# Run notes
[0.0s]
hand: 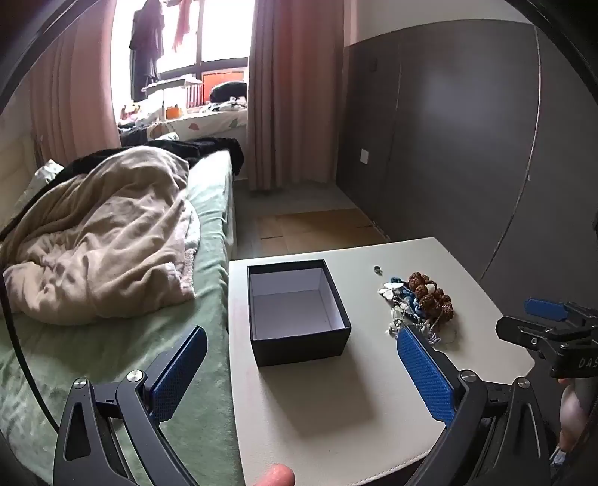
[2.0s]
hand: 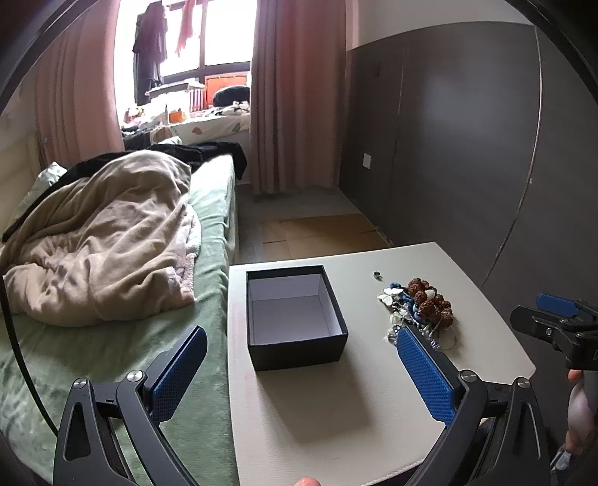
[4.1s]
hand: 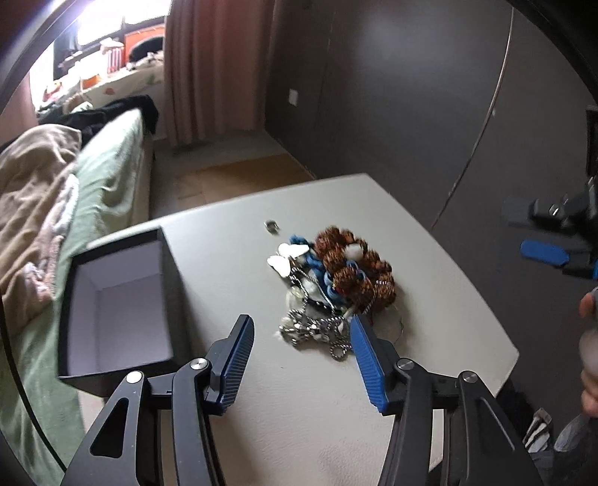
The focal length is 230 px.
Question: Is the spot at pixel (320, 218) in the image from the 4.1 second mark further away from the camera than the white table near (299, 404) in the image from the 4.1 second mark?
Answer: Yes.

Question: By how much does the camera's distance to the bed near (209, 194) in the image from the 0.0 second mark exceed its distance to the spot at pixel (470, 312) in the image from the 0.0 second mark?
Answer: Something like 0.332 metres.

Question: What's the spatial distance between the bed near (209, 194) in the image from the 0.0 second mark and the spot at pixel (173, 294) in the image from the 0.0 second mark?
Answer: About 0.415 metres, straight-line.

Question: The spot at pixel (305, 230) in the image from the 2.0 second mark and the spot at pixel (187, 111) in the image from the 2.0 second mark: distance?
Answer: It's about 1.742 metres.

